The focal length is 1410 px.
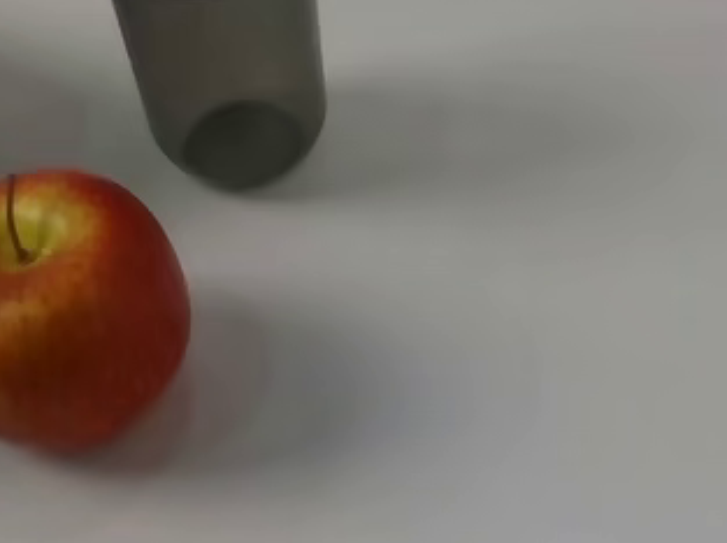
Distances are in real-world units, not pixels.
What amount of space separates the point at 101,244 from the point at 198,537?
9.1 centimetres

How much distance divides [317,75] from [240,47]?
4.9 cm

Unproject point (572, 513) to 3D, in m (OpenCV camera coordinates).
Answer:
(0.062, 0.072, 0.420)

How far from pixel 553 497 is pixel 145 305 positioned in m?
0.133

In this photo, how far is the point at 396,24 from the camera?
0.565 meters

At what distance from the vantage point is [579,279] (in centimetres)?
47.5

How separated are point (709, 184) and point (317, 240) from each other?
0.464 ft

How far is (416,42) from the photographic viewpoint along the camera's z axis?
0.557 m

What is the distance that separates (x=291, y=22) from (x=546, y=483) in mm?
172

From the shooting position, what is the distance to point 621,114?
526 mm

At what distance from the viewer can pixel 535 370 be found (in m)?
0.452

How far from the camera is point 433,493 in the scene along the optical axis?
42.6 cm

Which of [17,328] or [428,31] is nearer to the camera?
[17,328]

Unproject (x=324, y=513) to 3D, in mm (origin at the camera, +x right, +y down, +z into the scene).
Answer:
(-12, 72, 424)

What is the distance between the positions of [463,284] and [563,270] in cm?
3.4

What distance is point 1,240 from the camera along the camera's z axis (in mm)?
412

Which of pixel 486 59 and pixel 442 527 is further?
pixel 486 59

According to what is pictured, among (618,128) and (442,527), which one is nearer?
(442,527)

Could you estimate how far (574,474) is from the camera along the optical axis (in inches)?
16.85

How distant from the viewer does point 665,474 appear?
426mm

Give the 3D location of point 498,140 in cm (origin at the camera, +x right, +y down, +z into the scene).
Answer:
(5.0, -4.9, 51.9)
